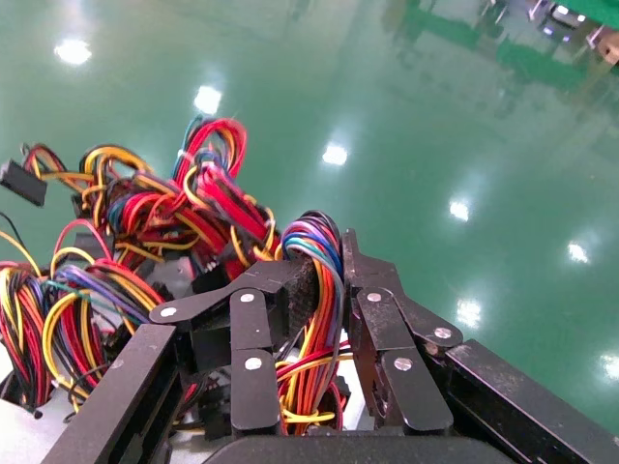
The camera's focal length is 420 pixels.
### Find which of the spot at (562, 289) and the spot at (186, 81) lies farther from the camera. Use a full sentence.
Between the spot at (562, 289) and the spot at (186, 81), the object deeper in the scene is the spot at (186, 81).

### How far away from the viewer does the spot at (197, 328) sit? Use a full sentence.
Judging by eye, the spot at (197, 328) is 0.11 m from the camera.

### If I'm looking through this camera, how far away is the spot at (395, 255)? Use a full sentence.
Judging by eye, the spot at (395, 255) is 1.67 m from the camera.

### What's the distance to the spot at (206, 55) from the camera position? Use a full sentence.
Relative to the camera, the spot at (206, 55) sits at a depth of 2.26 m.

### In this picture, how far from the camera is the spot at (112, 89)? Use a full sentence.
In this image, the depth of the spot at (112, 89) is roughly 1.86 m.

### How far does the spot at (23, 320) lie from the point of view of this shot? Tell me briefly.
The spot at (23, 320) sits 0.23 m from the camera.

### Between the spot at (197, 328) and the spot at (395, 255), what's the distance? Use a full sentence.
The distance from the spot at (197, 328) to the spot at (395, 255) is 1.60 m.

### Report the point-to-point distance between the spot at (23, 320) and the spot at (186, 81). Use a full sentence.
Between the spot at (23, 320) and the spot at (186, 81), the distance is 2.03 m.

